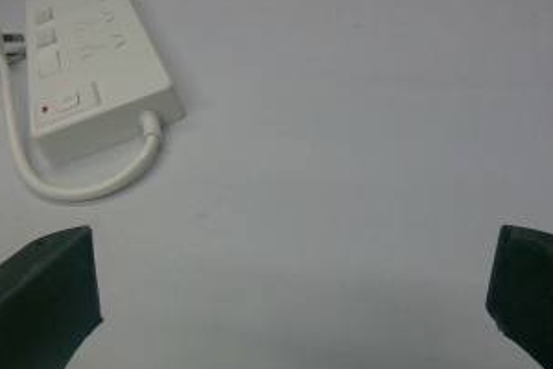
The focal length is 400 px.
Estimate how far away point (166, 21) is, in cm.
34.0
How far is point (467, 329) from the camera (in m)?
0.144
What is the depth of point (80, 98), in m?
0.236
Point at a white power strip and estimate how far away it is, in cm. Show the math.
Pixel: (98, 76)
Edge pixels: (30, 88), (150, 42)
Span in pixels = √((150 - 30)² + (88 - 42)²) = 129 px
True span ≈ 8.3 cm
Distance from the camera = focal length · true span / span in pixels = 400 · 8.3 / 129 = 25.7 cm
